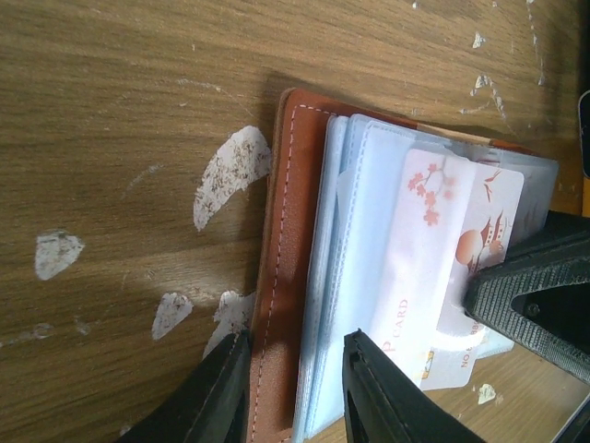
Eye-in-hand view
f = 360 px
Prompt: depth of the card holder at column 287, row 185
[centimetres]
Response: about 8.9 cm

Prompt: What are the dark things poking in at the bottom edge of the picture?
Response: Black gripper fingers

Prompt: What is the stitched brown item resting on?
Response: A worn wooden surface

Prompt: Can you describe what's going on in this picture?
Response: A brown item with pale stitching and clear plastic sleeves lies on a worn wooden surface, with light-coloured cards showing in the sleeves. Black gripper parts reach in from the bottom and the right. The wood has several pale, chipped patches.

